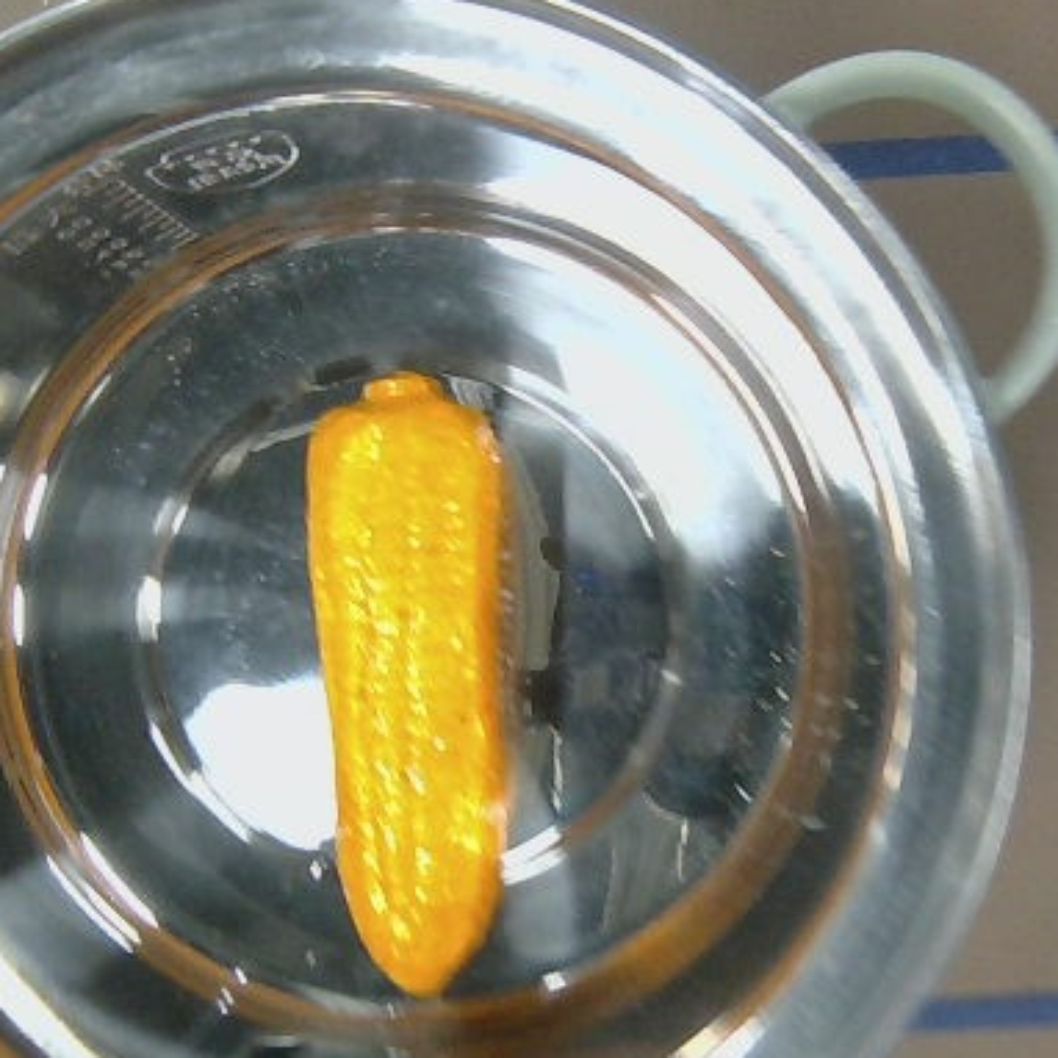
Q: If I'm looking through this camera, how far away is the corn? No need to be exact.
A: 27cm
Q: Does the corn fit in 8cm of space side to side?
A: yep
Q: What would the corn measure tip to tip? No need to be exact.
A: 14cm
